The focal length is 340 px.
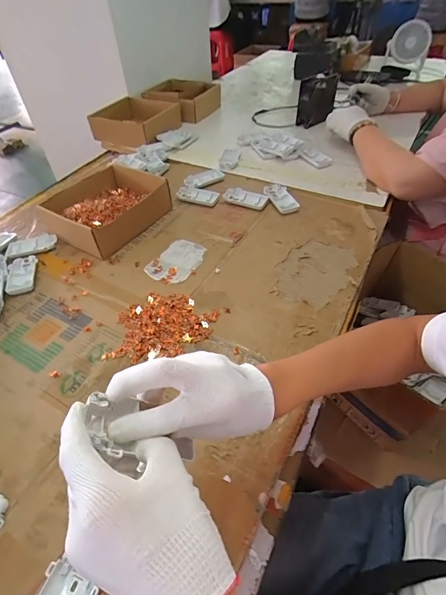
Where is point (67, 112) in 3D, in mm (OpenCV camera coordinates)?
(-560, -663, 1193)

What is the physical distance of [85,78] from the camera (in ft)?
3.52

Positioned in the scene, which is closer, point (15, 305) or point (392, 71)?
point (15, 305)

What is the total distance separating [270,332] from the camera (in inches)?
19.98

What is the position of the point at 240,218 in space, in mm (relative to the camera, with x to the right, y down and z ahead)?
(35, -163, 696)

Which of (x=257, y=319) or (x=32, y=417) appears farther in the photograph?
(x=257, y=319)

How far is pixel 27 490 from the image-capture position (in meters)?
0.37

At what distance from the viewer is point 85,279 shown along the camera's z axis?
59.1 cm

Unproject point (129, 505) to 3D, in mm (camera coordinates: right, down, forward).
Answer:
(-54, 119, 192)

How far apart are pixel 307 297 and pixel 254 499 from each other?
305 millimetres

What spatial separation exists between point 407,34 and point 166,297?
1167 millimetres

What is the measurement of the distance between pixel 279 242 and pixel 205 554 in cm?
53.5

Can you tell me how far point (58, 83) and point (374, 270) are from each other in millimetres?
1163

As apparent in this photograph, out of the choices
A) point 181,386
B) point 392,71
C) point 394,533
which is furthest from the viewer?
point 392,71

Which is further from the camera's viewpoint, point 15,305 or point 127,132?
point 127,132

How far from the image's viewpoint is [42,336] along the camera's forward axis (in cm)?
50.8

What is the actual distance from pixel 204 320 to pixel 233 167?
46.9cm

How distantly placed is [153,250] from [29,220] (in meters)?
0.34

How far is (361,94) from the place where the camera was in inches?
35.89

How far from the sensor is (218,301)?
544 millimetres

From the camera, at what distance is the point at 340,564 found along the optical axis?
417mm

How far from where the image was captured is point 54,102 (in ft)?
3.85

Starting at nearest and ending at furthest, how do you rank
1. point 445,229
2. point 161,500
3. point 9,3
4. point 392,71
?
point 161,500 → point 445,229 → point 9,3 → point 392,71
